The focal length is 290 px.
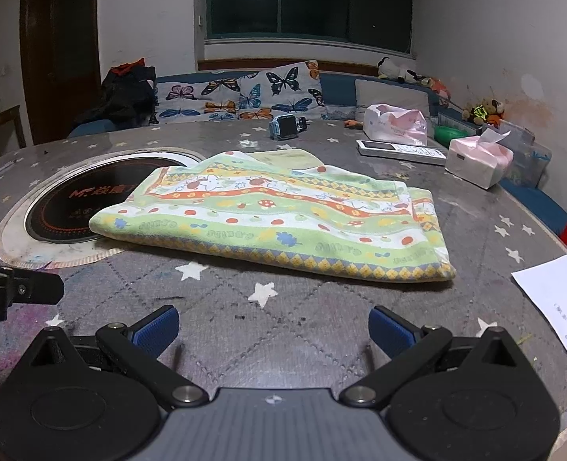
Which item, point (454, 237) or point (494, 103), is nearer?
point (454, 237)

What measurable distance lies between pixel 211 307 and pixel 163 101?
197.0 centimetres

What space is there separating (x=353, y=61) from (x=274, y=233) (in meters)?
2.75

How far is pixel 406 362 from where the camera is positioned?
67 millimetres

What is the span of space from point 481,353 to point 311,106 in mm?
2007

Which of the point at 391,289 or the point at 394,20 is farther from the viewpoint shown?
the point at 394,20

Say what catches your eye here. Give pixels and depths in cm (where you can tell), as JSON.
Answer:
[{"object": "pink bag", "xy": [396, 122], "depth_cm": 49.4}, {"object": "white remote", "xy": [399, 150], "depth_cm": 43.8}, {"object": "blue toy", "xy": [285, 126], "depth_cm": 48.7}, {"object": "paper sheet", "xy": [558, 299]}]

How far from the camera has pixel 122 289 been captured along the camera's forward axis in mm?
191

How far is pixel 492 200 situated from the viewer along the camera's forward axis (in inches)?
13.50

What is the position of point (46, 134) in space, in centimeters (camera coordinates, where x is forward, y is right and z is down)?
(192.9, -216.5, -90.3)

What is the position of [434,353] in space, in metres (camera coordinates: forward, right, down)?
(0.070, 0.043, 0.034)

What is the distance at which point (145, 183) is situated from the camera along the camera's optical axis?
303mm

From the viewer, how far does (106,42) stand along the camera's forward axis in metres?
1.61

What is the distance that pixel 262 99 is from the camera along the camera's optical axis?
1.82 m

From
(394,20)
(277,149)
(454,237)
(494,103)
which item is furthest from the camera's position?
(394,20)

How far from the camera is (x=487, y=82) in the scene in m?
1.56

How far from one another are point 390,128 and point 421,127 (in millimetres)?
71

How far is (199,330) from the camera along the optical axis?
16.7cm
